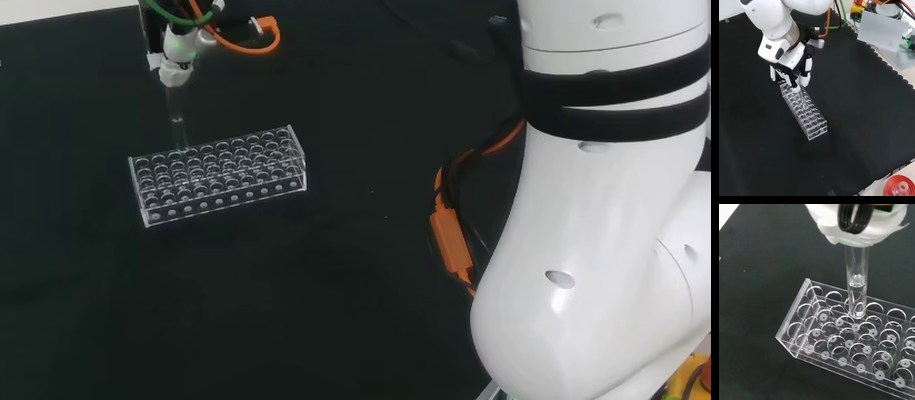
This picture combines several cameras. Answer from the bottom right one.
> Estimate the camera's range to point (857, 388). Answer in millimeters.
Around 294 mm.
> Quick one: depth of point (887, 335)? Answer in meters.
Close to 0.312 m.
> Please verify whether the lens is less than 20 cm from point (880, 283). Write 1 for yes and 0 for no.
0
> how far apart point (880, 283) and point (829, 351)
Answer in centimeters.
Approximately 12.5 cm.
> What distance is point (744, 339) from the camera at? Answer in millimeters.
Estimated at 355 mm.
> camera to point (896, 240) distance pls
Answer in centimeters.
Close to 38.9 cm.
